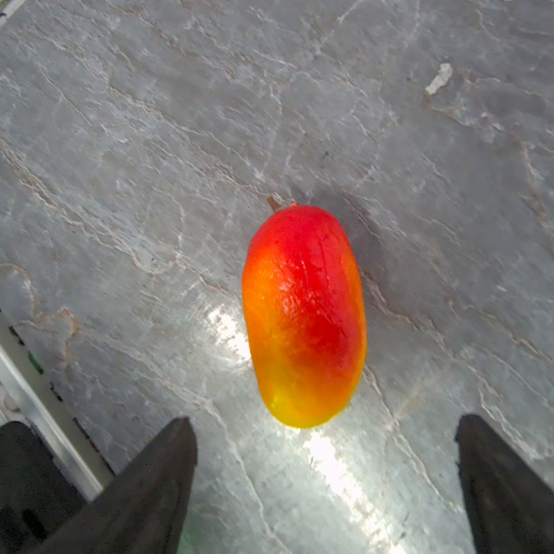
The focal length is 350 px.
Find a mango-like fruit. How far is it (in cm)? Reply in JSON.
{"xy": [302, 286], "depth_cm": 11.9}
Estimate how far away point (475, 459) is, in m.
0.08
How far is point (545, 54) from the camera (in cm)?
15.5
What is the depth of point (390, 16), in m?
0.16
